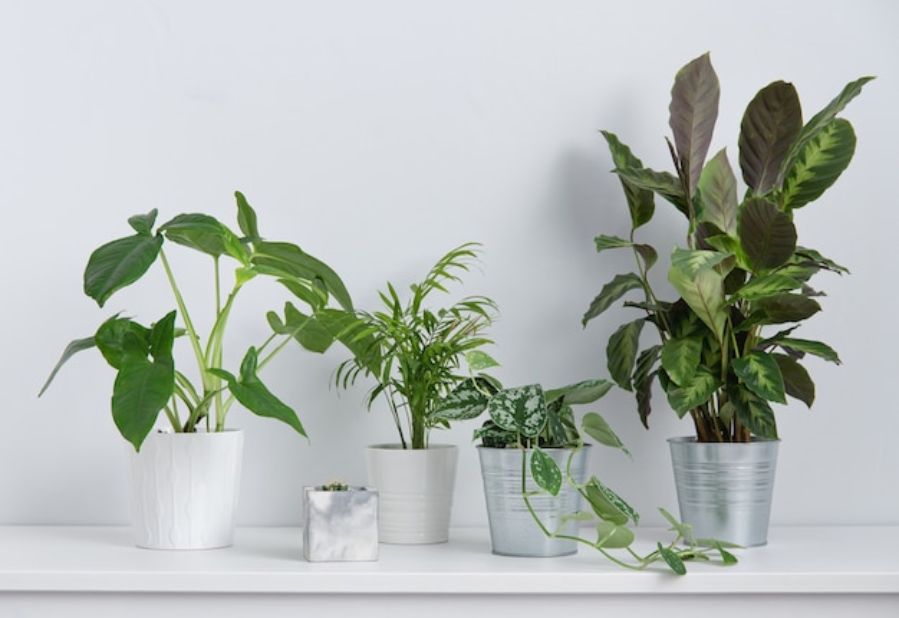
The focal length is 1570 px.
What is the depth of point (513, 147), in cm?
214.3
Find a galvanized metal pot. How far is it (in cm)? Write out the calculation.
Location: (725, 487)
Endpoints: (685, 437), (767, 541)
Size in the image = sqrt((767 - 685)^2 + (541 - 437)^2) = 132 px
True size ≈ 16.1 cm
Depth = focal length * true size / size in the image = 1570 * 16.1 / 132 = 191.5 cm
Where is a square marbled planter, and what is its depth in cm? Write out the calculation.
Location: (341, 525)
Endpoints: (305, 519), (376, 531)
Size in the image = sqrt((376 - 305)^2 + (531 - 519)^2) = 72 px
True size ≈ 8.4 cm
Depth = focal length * true size / size in the image = 1570 * 8.4 / 72 = 183.2 cm
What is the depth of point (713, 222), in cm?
194.1
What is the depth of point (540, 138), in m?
2.146
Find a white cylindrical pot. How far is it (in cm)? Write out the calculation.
Location: (185, 489)
Endpoints: (158, 548), (213, 433)
Size in the image = sqrt((213 - 158)^2 + (548 - 433)^2) = 127 px
True size ≈ 15.3 cm
Depth = focal length * true size / size in the image = 1570 * 15.3 / 127 = 189.1 cm
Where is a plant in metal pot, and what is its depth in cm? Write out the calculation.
Location: (725, 265)
Endpoints: (682, 515), (764, 88)
Size in the image = sqrt((764 - 682)^2 + (515 - 88)^2) = 435 px
True size ≈ 53.9 cm
Depth = focal length * true size / size in the image = 1570 * 53.9 / 435 = 194.5 cm
